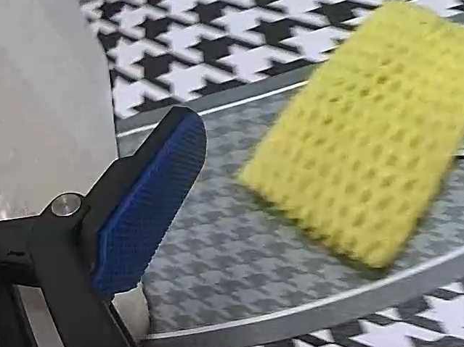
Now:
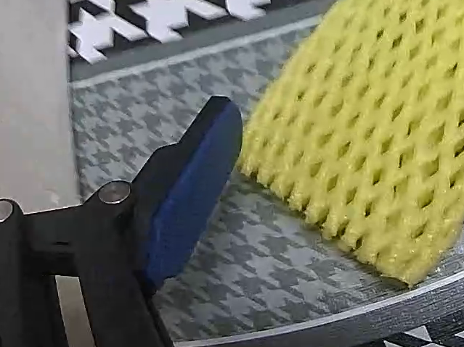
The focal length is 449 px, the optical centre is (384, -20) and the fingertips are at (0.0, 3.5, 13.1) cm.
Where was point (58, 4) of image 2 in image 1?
[103, 71]
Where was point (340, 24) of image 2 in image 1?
[321, 82]
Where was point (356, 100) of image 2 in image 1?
[333, 136]
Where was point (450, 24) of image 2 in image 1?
[404, 78]
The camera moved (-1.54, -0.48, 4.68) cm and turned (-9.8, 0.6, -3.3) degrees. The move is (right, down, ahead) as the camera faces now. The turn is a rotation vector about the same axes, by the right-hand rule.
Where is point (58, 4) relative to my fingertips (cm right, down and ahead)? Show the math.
Same point in image 1: (103, 71)
Lens distortion: too large to triangulate
Depth ≈ 16.1 cm
Right of the camera ≈ -14.6 cm
Down from the camera ≈ 1.1 cm
From the fingertips = (right, down, depth) − fingertips = (-14.6, 1.1, 16.1) − (0.0, 3.5, 13.1) = (-14.6, -2.4, 3.0) cm
Between the fingers? no
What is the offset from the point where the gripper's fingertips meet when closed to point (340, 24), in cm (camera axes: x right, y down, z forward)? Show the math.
Same point in image 1: (321, 82)
Lens distortion: small
Corrected for the turn = (321, 82) rotated by (9.8, -0.6, 3.3) degrees = (314, 0)
Parallax in x = 314 − 340 = -26 px
Pixels from centre = 314 − 384 = -70 px
Depth = (focal length × move right − pixels from centre × move ahead) / parallax = (449 × (-1.54) − (-70) × 4.68) / (-26) = (-691.46 − (-327.6)) / (-26) = -363.86 / (-26) = 14.0 cm
Right of the camera = (x − centre x) × depth / focal length = (340 − 384) × 14.0 / 449 = -1.4 cm
Down from the camera = (y − centre y) × depth / focal length = (24 − (-20)) × 14.0 / 449 = 1.4 cm
From the fingertips = (right, down, depth) − fingertips = (-1.4, 1.4, 14.0) − (0.0, 3.5, 13.1) = (-1.4, -2.1, 0.9) cm
Between the fingers? maybe
